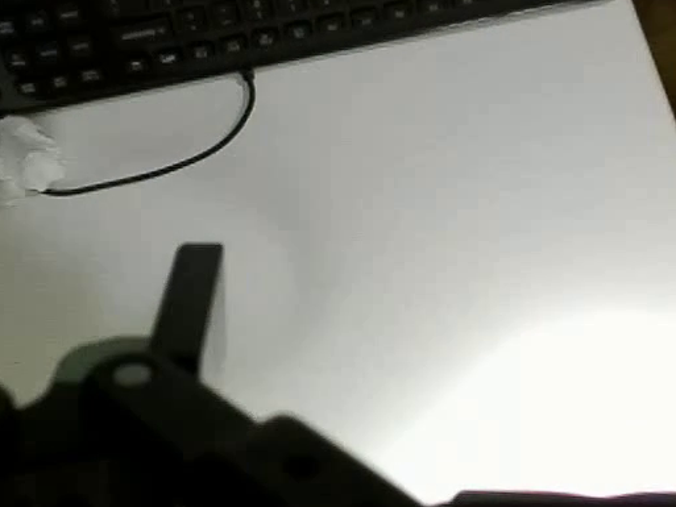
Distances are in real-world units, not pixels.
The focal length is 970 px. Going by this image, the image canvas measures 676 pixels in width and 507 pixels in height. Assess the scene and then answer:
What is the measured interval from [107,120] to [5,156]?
0.066m

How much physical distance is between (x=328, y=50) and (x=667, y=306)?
1.073ft

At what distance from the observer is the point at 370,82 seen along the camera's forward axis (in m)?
0.579

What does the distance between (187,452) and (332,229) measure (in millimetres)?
553

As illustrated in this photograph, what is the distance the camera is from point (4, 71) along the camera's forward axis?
538 millimetres

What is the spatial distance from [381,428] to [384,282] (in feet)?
0.483

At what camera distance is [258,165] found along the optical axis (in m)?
0.613

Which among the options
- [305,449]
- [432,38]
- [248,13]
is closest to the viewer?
[305,449]

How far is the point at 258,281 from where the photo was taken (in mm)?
674

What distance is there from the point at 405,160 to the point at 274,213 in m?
0.094

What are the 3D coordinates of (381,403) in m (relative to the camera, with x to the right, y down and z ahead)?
(0.032, 0.114, 0.753)

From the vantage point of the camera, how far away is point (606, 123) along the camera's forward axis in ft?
1.987

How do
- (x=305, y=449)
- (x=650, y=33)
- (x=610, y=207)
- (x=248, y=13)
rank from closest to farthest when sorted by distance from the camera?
(x=305, y=449) → (x=248, y=13) → (x=610, y=207) → (x=650, y=33)

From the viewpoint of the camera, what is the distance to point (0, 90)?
1.786ft

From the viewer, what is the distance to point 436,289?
0.685 metres

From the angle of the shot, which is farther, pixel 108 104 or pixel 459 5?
pixel 108 104

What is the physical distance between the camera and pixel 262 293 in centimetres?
68.1

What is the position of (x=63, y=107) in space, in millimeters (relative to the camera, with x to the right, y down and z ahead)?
(-161, -86, 556)

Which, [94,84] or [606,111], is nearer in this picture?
[94,84]

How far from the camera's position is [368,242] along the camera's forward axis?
0.657 metres

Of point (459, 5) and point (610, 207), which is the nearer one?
point (459, 5)

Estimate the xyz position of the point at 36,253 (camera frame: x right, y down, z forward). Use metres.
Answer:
(-0.205, 0.000, 0.648)

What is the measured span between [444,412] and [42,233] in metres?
0.334
